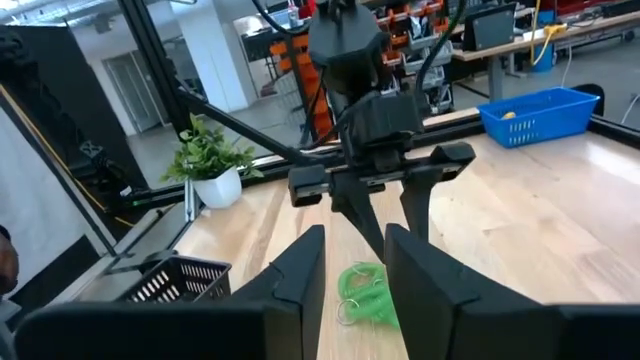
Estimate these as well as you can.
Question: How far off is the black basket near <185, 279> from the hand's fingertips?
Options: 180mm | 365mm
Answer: 365mm

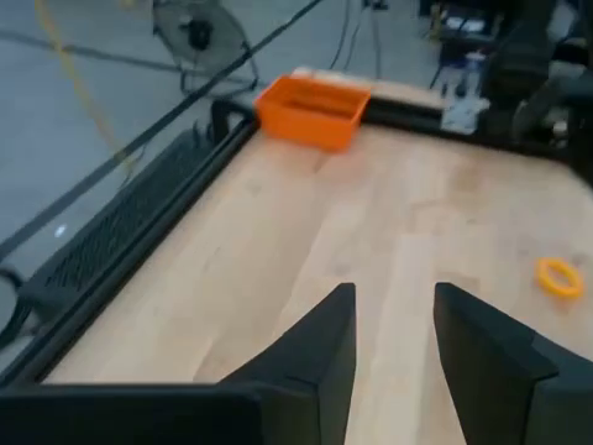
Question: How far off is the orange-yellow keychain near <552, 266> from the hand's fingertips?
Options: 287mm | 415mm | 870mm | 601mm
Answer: 415mm

